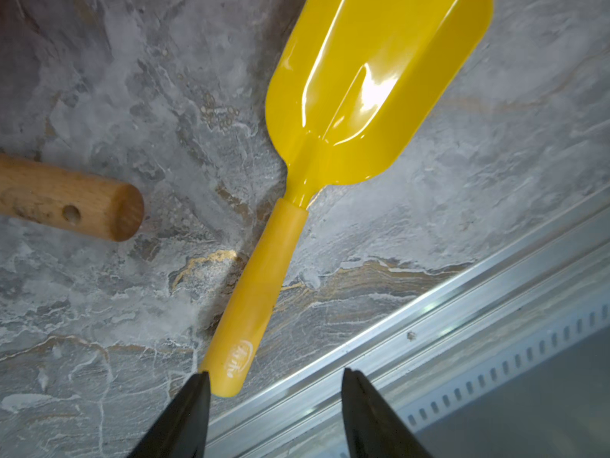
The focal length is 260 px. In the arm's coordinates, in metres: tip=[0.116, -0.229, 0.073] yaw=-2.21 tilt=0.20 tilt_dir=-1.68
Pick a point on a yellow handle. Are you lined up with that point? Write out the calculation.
Yellow handle: pixel (232, 349)
Going straight down, the gripper lands at: (262, 310)
Offset right in the image: about -0.016 m
Offset up in the image: about -0.017 m
Image right, in the arm's axes = (cos(yaw), sin(yaw)) = (cos(-2.21), sin(-2.21)) = (-0.597, -0.803)
Image up, in the arm's axes = (-sin(yaw), cos(yaw)) = (0.803, -0.597)
Move = offset right * image right + offset up * image up = -0.016 * (-0.597, -0.803) + (-0.017) * (0.803, -0.597) = (-0.004, 0.023) m
Goal = tip + move = (0.116, -0.229) + (-0.004, 0.023) = (0.112, -0.206) m
Distance to move = sqrt((-0.004)^2 + 0.023^2) = 0.023 m
Lined up (within 0.02 m)? 0.023 >= 0.02, so no
